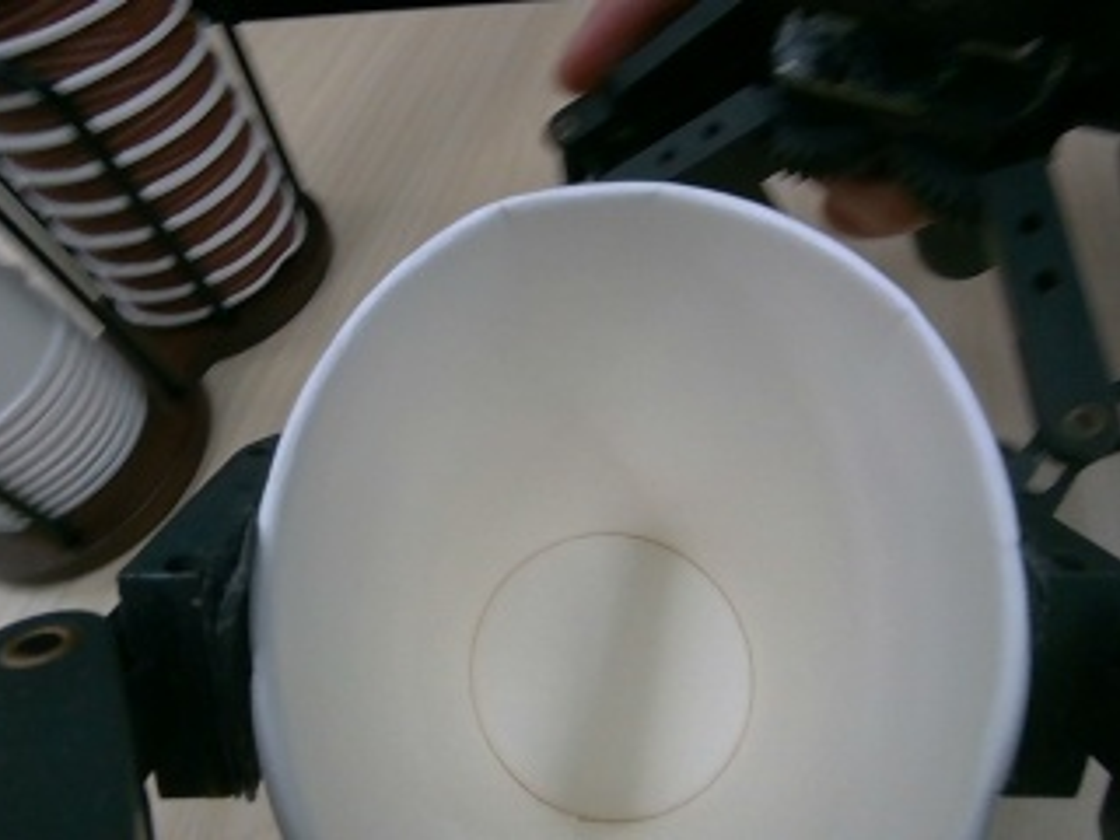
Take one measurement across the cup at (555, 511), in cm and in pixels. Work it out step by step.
Physical span ≈ 7.0 cm
Endpoints: (260, 511), (1013, 511)
Apparent span = 1013 - 260 = 753 px
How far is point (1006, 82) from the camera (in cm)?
12.9
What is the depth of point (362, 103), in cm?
41.0
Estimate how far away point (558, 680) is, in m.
0.121
